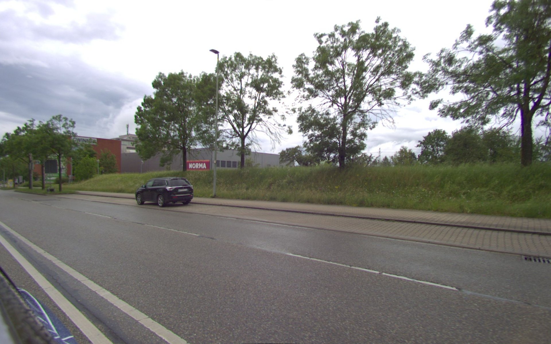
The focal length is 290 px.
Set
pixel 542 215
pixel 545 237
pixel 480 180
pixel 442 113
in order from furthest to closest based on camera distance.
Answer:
pixel 442 113, pixel 480 180, pixel 542 215, pixel 545 237

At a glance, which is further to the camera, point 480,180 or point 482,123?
point 480,180

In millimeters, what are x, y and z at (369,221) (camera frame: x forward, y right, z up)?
(10167, 3482, -1748)

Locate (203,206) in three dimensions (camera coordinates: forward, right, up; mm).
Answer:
(16193, -3847, -1975)

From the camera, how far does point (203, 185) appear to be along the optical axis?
1050 inches

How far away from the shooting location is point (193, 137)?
104ft

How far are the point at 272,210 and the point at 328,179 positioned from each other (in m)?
7.02

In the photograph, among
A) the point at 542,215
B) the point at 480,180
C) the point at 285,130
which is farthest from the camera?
the point at 285,130

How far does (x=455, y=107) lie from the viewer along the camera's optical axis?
49.3ft

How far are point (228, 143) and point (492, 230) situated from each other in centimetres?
1974

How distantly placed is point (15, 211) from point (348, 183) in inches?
704

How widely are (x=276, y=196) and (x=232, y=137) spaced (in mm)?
13550

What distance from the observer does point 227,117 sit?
26472 millimetres

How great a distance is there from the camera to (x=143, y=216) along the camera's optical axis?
12.2 m

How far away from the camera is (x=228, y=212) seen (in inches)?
522

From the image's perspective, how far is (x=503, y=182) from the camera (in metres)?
13.1

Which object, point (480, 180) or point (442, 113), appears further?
point (442, 113)

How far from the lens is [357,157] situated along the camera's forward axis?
20146 millimetres

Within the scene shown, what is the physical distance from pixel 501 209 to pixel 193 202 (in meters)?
15.3

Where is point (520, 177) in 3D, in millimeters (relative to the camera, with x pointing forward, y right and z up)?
(13064, 11352, -274)

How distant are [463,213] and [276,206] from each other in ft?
26.1

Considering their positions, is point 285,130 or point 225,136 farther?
point 285,130

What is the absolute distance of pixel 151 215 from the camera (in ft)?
41.2
